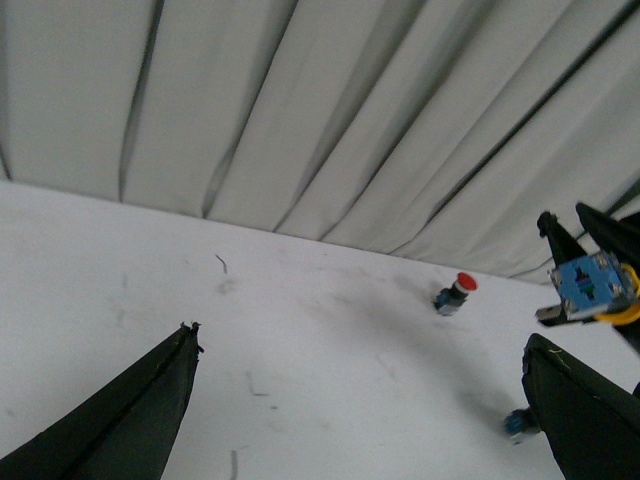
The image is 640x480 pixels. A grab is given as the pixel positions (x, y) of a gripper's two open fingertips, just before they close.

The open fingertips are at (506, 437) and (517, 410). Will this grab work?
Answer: Yes

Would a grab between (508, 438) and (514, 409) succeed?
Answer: Yes

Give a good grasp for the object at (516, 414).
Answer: [[504, 405], [525, 448]]

